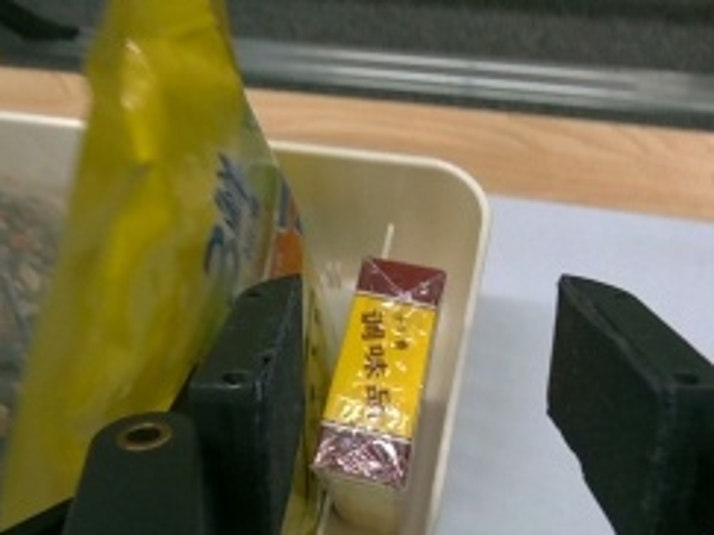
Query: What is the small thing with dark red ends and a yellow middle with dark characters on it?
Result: It is a small box in clear plastic wrap, labelled as seasoning in Chinese characters.
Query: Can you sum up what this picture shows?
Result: Two black gripper fingers reach around the edge of a cream plastic bin that holds a shiny yellow bag and a small wrapped box.
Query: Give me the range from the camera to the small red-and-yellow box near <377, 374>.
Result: Approx. 15.9 cm
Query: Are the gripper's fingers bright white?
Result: No, the gripper's fingers are black.
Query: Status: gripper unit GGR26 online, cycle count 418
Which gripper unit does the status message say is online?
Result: The gripper unit online is GGR26.
